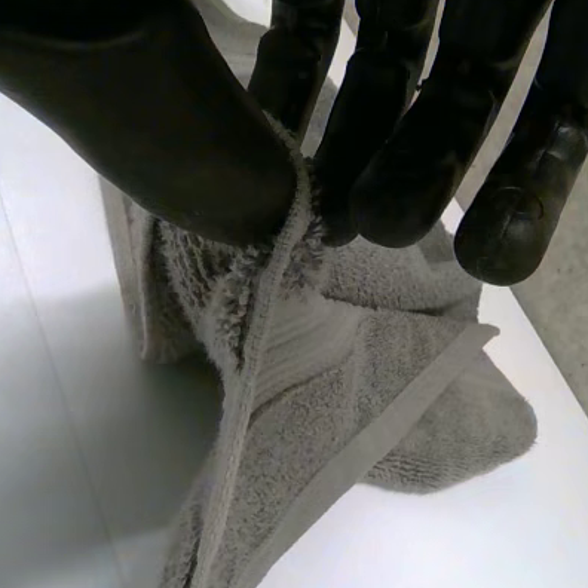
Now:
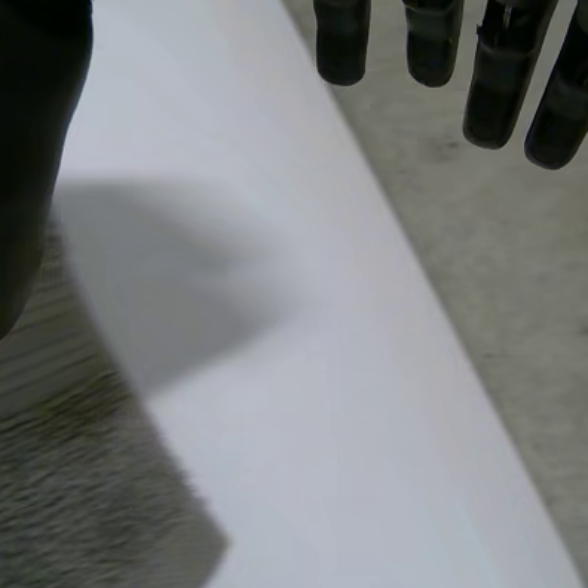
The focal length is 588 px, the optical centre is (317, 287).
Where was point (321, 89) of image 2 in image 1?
[508, 296]
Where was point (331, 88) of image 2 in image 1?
[516, 292]
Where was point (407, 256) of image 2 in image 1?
out of view
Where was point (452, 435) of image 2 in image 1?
out of view
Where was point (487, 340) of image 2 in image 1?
out of view
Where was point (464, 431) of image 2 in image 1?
out of view
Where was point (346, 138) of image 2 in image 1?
[532, 337]
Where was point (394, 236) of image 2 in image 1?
[581, 425]
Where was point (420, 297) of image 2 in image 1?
out of view
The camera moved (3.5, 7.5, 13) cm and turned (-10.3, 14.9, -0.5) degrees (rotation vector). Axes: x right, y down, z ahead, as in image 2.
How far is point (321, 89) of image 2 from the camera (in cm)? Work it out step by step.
Same point in image 1: (508, 296)
Lens distortion: small
Without the rotation = (508, 296) rotated by (10.3, -14.9, 0.5) degrees = (350, 192)
Shift in y = 192 − 89 = 103 px
Pixels from centre = 192 − 287 = -95 px
Depth = (focal length × move down − pixels from centre × move ahead) / shift = (588 × 7.5 − (-95) × 13) / 103 = (4410 − (-1235)) / 103 = 5645 / 103 = 54.8 cm
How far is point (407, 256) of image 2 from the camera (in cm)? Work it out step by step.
Same point in image 1: out of view, so can't triangulate
Estimated depth ≈ 53.9 cm
